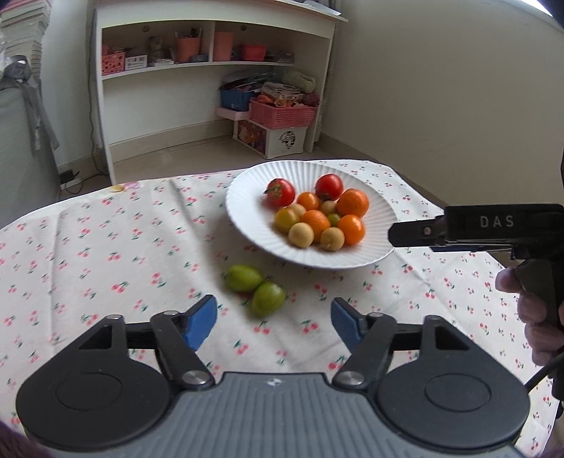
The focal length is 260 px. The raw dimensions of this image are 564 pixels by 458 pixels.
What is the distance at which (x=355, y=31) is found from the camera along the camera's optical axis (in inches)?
35.27

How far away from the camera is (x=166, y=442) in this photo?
0.122ft

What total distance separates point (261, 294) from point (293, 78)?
1215 mm

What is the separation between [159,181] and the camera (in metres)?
0.359

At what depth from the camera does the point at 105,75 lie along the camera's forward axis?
686 millimetres

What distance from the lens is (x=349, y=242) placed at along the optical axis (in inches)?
11.03

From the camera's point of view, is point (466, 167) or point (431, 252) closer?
point (431, 252)

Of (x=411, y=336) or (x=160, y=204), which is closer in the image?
(x=411, y=336)

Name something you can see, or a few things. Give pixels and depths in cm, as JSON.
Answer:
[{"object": "cherry-print tabletop", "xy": [105, 254], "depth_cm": 25.4}]

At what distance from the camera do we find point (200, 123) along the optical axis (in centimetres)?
125.8

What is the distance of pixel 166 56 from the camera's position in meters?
0.834

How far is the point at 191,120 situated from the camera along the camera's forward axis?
1.231 m

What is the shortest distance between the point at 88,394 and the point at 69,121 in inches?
48.20

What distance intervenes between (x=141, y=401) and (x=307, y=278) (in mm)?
235

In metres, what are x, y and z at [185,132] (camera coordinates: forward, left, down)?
(1.236, 0.461, -0.567)

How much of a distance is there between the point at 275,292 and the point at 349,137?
1.196m

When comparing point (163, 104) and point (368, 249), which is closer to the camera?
point (368, 249)

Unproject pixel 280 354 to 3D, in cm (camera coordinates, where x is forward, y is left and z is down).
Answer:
(20.8, -0.5, 9.5)
